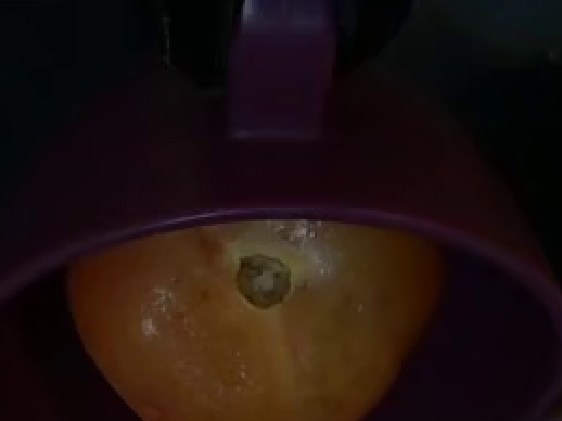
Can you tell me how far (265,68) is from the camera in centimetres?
8.8

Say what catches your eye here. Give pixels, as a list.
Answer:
- orange (252, 328)

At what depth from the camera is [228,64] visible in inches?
3.51

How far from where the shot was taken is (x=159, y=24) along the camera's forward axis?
84 mm

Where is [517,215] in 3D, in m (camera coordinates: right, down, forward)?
(0.033, 0.001, 0.128)

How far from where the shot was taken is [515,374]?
5.83 inches

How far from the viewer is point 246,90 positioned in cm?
9.2

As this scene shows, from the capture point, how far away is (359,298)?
0.442 ft

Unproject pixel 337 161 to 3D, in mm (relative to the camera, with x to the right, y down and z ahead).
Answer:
(6, -6, 99)

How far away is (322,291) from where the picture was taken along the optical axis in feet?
0.431

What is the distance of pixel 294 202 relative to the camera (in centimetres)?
9.2
